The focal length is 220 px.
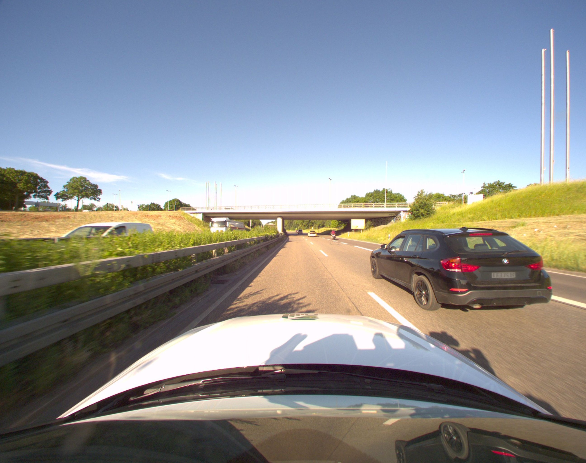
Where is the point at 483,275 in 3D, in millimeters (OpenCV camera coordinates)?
(2529, 611, 2984)

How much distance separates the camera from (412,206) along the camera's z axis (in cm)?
3930

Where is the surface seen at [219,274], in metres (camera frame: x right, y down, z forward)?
(-2.60, 1.48, 7.37)

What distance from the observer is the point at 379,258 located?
21.3 feet

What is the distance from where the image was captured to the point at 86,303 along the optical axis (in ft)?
8.22

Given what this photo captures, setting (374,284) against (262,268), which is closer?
(374,284)

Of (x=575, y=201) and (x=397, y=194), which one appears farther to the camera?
(x=397, y=194)

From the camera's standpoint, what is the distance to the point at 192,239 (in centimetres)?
667

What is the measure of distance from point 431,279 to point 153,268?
5.01 metres

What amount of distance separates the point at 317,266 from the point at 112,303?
23.0 ft

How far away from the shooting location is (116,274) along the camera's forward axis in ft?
11.2

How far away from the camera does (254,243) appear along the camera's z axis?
512 inches

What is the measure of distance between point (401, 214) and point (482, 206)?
16.9 metres

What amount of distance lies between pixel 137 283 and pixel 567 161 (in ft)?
155

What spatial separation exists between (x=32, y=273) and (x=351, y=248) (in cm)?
1724

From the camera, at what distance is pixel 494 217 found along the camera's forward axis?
2328cm

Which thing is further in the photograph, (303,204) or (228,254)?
(303,204)

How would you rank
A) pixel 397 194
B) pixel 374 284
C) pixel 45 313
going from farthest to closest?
1. pixel 397 194
2. pixel 374 284
3. pixel 45 313

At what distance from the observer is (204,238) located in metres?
8.47

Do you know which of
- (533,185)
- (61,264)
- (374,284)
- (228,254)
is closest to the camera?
(61,264)

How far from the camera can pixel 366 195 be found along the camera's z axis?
77.8 metres

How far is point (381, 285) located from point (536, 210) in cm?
2504

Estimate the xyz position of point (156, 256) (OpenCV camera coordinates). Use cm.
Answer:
(-264, 50, 413)
